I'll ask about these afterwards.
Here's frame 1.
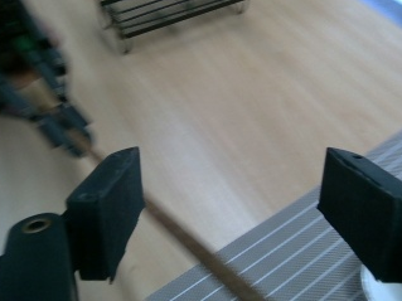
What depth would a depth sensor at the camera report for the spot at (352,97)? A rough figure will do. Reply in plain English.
Somewhere near 34 cm.

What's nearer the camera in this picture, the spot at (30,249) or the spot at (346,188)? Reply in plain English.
Should be the spot at (30,249).

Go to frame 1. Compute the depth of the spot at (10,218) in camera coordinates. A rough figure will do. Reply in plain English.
Close to 25 cm.

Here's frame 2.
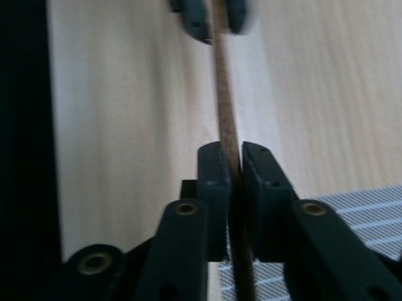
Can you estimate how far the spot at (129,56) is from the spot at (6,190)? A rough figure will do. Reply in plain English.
They're about 12 cm apart.

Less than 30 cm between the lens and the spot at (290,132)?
yes

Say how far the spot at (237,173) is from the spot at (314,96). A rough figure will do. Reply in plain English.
Straight line: 14 cm.

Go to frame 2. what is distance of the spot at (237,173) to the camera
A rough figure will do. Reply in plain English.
It's 10 cm away.

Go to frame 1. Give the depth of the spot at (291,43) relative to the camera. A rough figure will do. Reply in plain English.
It's 39 cm away.

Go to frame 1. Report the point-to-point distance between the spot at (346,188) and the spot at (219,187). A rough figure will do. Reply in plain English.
The distance is about 19 cm.

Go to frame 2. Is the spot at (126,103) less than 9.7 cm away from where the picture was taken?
no

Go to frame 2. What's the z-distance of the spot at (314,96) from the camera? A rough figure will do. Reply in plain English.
Its depth is about 21 cm.

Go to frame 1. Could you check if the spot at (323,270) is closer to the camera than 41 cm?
yes

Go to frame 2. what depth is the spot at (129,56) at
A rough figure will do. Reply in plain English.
About 20 cm.

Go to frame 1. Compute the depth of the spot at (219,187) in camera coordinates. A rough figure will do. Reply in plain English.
Roughly 27 cm from the viewpoint.

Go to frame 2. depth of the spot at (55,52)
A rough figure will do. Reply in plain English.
Approximately 19 cm.

